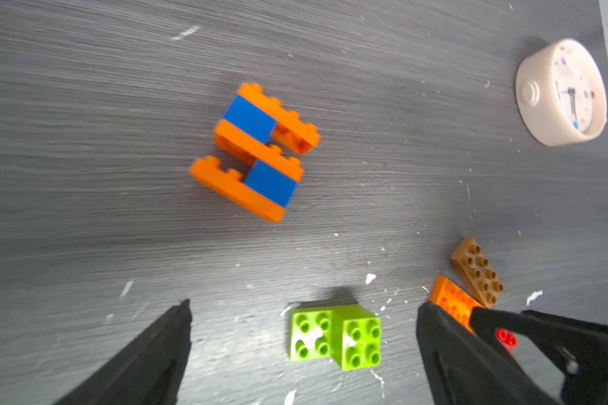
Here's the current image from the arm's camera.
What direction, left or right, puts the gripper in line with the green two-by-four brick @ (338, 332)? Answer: right
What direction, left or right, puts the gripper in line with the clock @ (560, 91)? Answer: right
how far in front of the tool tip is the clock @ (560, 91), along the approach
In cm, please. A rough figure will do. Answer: 26
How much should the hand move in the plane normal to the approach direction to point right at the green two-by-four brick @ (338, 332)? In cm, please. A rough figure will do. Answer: right: 3, then down: 8
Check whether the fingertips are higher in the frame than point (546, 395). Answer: yes
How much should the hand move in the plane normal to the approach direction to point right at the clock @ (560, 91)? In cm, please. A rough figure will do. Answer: right: 33, then up: 5
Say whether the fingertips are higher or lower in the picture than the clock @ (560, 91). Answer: lower
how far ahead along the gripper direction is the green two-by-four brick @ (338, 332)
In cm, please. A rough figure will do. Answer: 5
